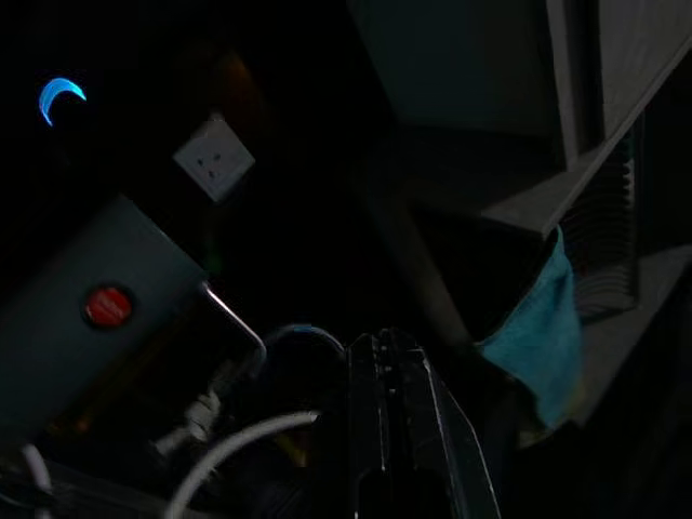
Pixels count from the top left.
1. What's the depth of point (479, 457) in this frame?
7.2 centimeters
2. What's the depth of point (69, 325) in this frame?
38.1 centimeters
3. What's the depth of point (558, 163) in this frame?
60.0 centimeters
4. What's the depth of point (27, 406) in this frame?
38.6 centimeters
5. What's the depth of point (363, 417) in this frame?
7.6 centimeters
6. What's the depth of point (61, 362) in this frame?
38.8 centimeters
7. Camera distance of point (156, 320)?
43.9 centimeters
